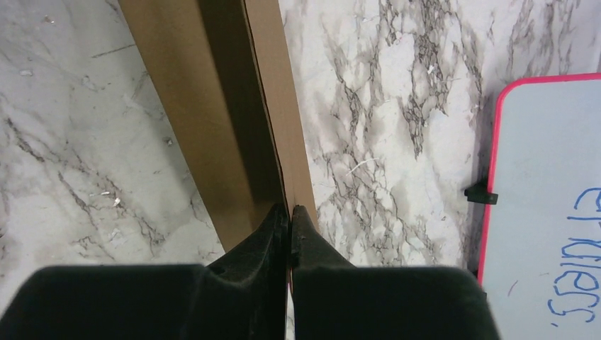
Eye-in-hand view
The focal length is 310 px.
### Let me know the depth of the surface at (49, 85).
~19cm

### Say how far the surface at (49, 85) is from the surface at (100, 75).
~3cm

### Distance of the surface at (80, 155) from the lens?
~20cm

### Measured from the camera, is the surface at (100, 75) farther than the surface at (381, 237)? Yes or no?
No

